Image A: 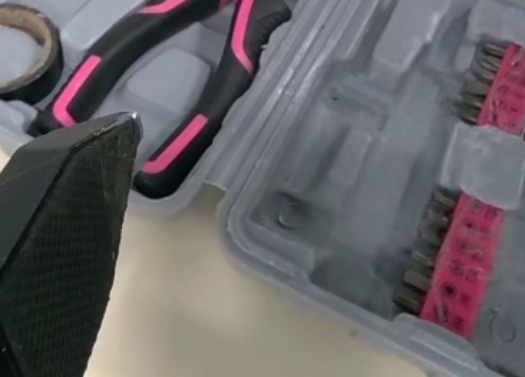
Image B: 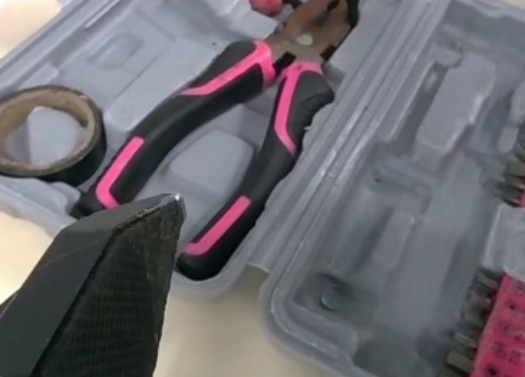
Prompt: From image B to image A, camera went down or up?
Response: down

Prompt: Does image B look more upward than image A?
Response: yes

